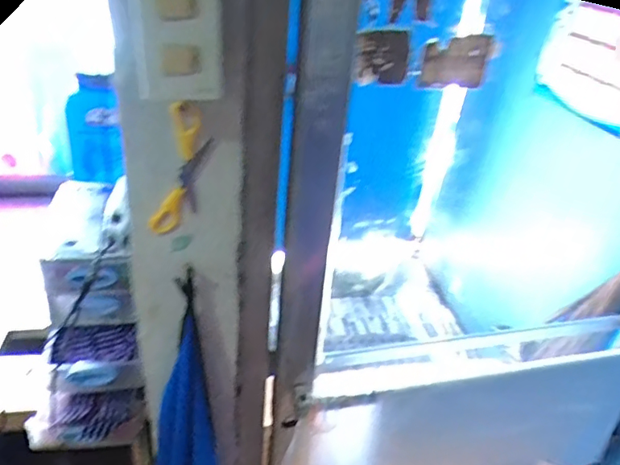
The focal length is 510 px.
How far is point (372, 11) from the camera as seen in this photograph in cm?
53.4

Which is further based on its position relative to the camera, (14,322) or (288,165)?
(14,322)

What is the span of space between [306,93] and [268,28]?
0.266 ft

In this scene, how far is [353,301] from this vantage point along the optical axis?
2212 millimetres

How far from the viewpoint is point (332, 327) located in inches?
83.74

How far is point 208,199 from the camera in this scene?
0.576 m

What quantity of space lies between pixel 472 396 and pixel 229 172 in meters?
0.636

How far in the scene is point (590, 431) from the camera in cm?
115.9

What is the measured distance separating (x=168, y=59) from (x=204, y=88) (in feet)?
0.127

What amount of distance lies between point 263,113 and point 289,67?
0.189ft

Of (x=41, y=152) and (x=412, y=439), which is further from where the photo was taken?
(x=41, y=152)

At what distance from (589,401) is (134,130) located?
107.7 centimetres

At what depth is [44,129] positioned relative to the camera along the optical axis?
1.426 meters

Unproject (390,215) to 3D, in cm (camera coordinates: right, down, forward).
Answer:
(39.1, -8.4, 245.5)

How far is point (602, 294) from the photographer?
1324 mm

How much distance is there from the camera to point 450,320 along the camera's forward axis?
226.2cm

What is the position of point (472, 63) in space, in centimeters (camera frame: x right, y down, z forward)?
(19.0, -19.8, 59.6)

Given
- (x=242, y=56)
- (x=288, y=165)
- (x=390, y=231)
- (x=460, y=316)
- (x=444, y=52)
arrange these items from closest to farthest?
(x=242, y=56) → (x=444, y=52) → (x=288, y=165) → (x=460, y=316) → (x=390, y=231)

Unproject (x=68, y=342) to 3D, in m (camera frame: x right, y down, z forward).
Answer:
(-0.380, 0.173, 0.796)

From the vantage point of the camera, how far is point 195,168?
55.0 cm

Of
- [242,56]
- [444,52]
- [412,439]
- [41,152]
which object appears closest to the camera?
[242,56]

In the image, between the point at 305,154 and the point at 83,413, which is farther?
the point at 83,413

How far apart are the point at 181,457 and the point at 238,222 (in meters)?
0.399
